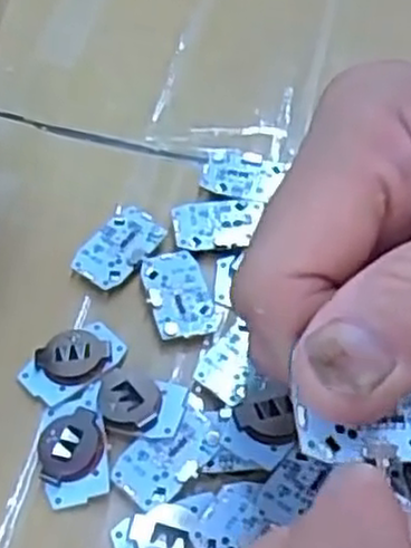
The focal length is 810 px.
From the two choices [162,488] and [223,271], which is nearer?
[162,488]

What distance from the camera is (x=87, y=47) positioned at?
0.30 meters

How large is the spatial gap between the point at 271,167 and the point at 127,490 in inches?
4.72

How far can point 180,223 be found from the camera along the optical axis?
0.26 m

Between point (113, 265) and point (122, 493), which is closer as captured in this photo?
point (122, 493)

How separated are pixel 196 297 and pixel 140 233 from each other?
0.095 ft

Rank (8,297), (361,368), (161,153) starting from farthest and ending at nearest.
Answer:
(161,153)
(8,297)
(361,368)

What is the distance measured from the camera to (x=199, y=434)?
0.21 metres

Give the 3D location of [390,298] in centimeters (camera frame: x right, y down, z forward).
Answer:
(3.5, 0.5, 15.5)

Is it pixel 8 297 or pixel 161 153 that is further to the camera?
pixel 161 153

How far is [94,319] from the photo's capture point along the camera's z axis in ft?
0.78

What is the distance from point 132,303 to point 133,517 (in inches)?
2.63

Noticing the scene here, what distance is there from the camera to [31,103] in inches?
11.30

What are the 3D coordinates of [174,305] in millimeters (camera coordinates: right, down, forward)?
(-9, 9, 238)

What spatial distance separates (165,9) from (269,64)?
48 mm

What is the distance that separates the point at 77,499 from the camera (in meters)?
0.20

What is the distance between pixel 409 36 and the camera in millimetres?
321

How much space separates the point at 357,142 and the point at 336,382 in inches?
2.13

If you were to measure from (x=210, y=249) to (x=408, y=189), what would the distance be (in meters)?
0.09

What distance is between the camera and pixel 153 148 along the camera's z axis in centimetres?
28.2

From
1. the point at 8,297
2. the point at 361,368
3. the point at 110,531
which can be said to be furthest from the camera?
the point at 8,297

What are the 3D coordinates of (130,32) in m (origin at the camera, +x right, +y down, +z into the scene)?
(-0.029, -0.091, 0.312)

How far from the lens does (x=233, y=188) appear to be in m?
0.27
